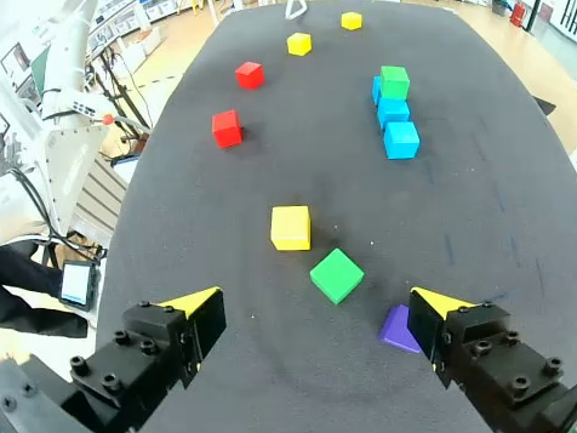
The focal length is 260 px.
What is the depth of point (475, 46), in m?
0.428
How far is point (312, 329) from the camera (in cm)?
19.5
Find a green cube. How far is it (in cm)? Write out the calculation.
Position in the image: (336, 274)
Edge pixels: (321, 291), (352, 260)
Size in the image = √((352 - 321)² + (291 - 260)²) = 44 px
Physical size ≈ 3.3 cm
Depth = focal length × physical size / size in the image = 260 × 3.3 / 44 = 19.5 cm
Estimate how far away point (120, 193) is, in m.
0.519
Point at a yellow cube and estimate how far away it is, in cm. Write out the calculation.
Position in the image: (292, 228)
Edge pixels: (270, 228), (310, 228)
Size in the image = 310 - 270 = 40 px
Physical size ≈ 3.3 cm
Depth = focal length × physical size / size in the image = 260 × 3.3 / 40 = 21.4 cm
